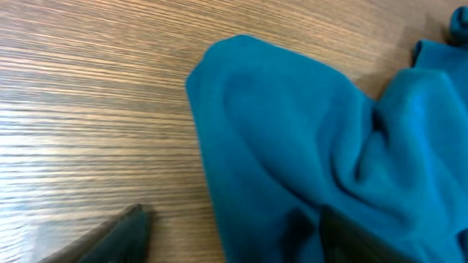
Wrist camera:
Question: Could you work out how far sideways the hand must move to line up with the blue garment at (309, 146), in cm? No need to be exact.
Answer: 4 cm to the right.

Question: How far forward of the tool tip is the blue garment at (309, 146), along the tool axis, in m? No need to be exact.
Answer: 0.04 m.

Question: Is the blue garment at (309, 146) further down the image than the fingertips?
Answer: No.

